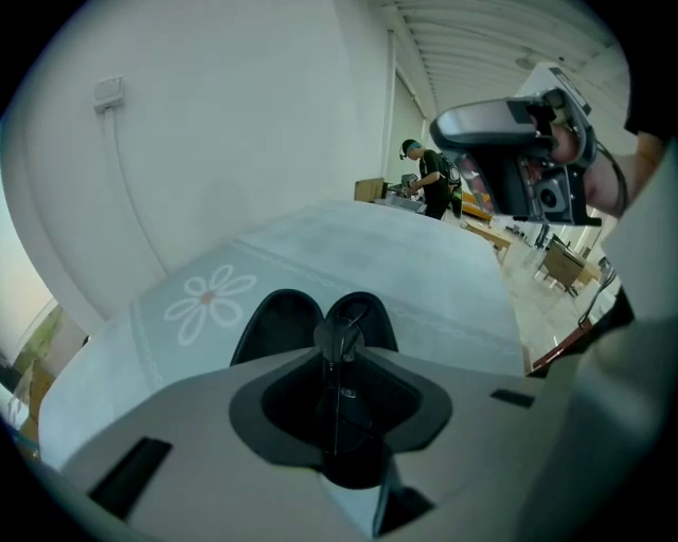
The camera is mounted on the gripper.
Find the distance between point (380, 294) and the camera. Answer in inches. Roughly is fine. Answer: 9 inches
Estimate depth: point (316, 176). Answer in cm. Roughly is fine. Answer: 81 centimeters
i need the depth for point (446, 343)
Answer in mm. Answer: 157 millimeters
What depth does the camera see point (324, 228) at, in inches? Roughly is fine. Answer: 15 inches
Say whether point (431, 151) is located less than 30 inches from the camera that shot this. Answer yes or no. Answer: No
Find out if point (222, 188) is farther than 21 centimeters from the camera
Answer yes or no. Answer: Yes
